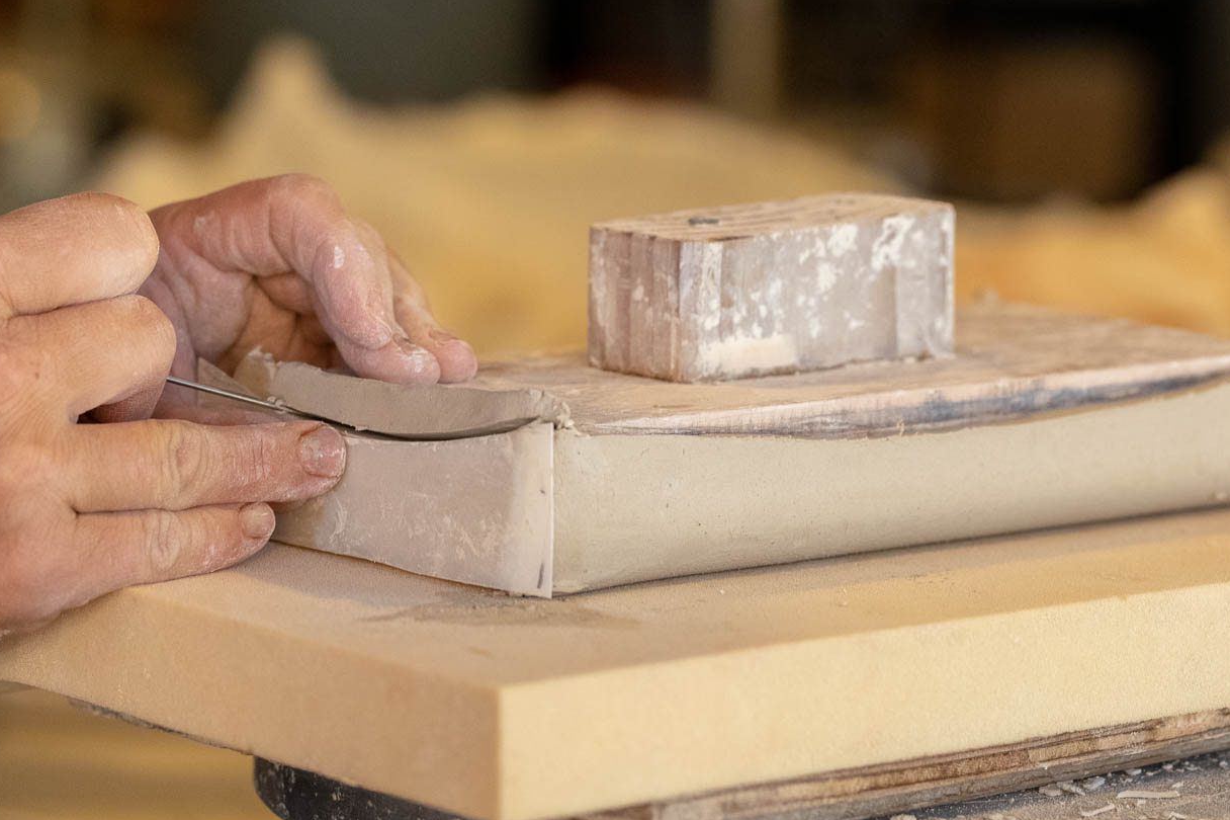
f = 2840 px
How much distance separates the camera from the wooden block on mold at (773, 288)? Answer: It's about 26.7 in away.
